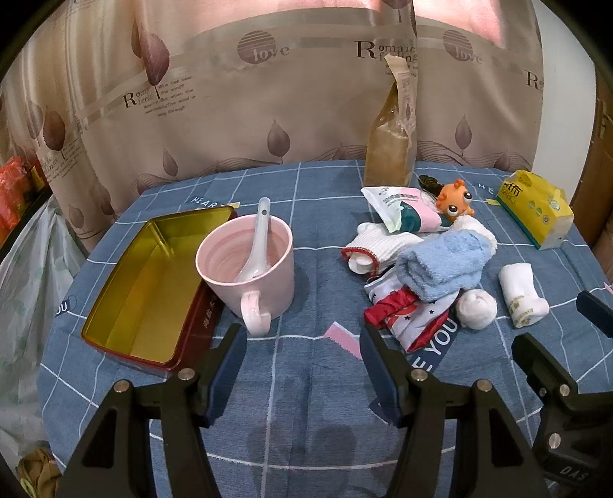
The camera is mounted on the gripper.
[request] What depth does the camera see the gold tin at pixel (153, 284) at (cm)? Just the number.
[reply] 30.2
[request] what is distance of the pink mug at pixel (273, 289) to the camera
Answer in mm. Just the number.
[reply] 202
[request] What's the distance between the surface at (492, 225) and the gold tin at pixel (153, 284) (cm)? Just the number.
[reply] 55.8
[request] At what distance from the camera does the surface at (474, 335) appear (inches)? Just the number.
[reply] 7.6
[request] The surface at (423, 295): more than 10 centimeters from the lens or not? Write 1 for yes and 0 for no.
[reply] 1
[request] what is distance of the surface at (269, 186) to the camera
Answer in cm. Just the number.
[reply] 43.8
